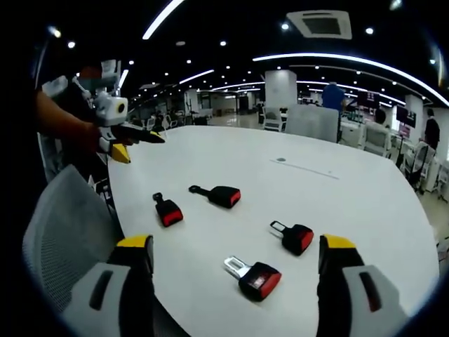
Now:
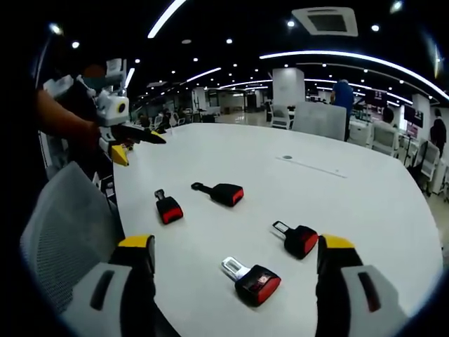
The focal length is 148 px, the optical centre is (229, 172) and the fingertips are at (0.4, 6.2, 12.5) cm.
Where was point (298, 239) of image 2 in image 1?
[295, 237]
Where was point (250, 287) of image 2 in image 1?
[253, 284]
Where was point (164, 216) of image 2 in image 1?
[164, 219]
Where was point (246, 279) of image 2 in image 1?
[249, 276]
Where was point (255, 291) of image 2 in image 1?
[258, 287]
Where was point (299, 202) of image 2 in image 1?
[294, 203]
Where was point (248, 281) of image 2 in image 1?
[250, 277]
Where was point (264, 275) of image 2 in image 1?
[265, 271]
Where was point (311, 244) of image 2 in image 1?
[307, 242]
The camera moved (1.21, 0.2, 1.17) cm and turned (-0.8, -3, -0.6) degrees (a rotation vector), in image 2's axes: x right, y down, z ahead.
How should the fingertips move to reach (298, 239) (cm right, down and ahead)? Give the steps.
Same point in image 1: (295, 237)
Lens distortion: too large to triangulate
Depth by eye ≈ 19.7 cm
Right of the camera ≈ 10.8 cm
Down from the camera ≈ 10.5 cm
From the fingertips = (right, down, depth) - fingertips = (10.8, 10.5, 19.7) - (0.4, 6.2, 12.5) = (10.4, 4.3, 7.2) cm
If I closed now, would that point be between the fingertips? no
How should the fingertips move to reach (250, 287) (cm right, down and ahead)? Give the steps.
Same point in image 1: (253, 284)
Lens distortion: large, but it has little effect on this depth
Corrected for the turn = (253, 284) rotated by (0.8, 3, 0.6) degrees = (260, 282)
Parallax in x = 260 - 250 = 10 px
Pixels from centre = 260 - 229 = 31 px
Depth = (focal length × move right - pixels from centre × move ahead) / parallax = (148 × 1.21 - 31 × 1.17) / 10 = (179.08 - 36.27) / 10 = 142.81 / 10 = 14.3 cm
Right of the camera ≈ 2.6 cm
Down from the camera ≈ 14.5 cm
From the fingertips = (right, down, depth) - fingertips = (2.6, 14.5, 14.3) - (0.4, 6.2, 12.5) = (2.2, 8.3, 1.8) cm
If I closed now, would that point be between the fingertips? no
